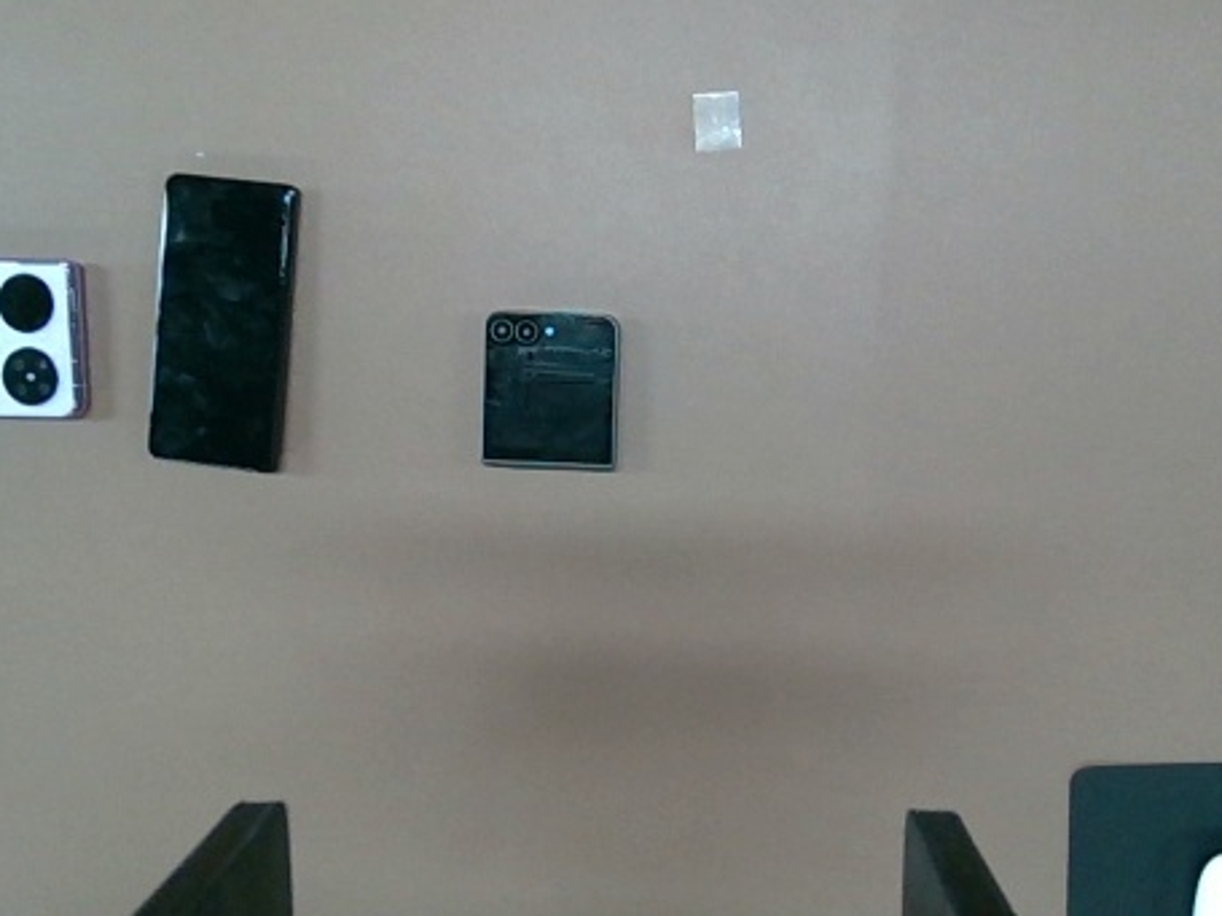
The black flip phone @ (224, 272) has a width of 7.5 cm.
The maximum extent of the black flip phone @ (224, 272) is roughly 15.3 cm.
